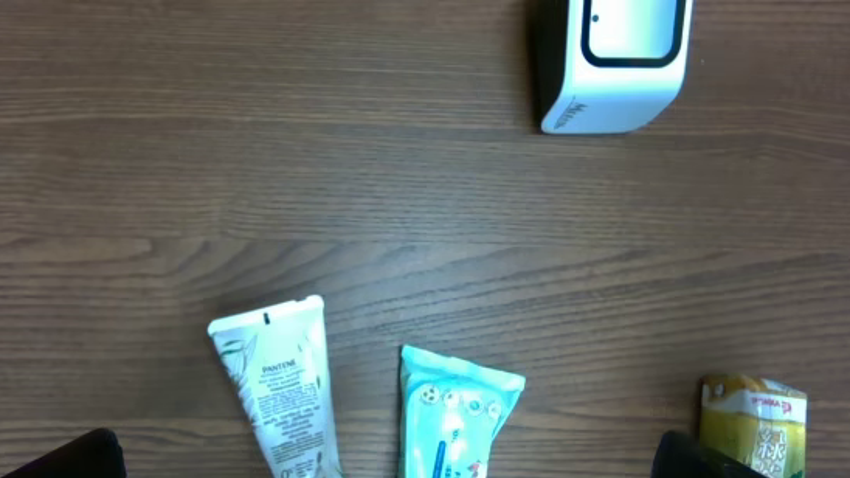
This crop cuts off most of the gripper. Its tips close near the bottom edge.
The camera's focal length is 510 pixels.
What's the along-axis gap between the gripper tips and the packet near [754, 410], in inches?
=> 7.7 inches.
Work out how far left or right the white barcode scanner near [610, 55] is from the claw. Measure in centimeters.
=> 15.5 centimeters to the right.
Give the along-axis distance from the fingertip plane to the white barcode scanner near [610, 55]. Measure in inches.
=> 11.8 inches.
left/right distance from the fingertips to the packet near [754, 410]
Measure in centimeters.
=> 25.4 centimeters to the right.
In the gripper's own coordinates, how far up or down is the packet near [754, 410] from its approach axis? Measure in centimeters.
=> 15.5 centimeters down.
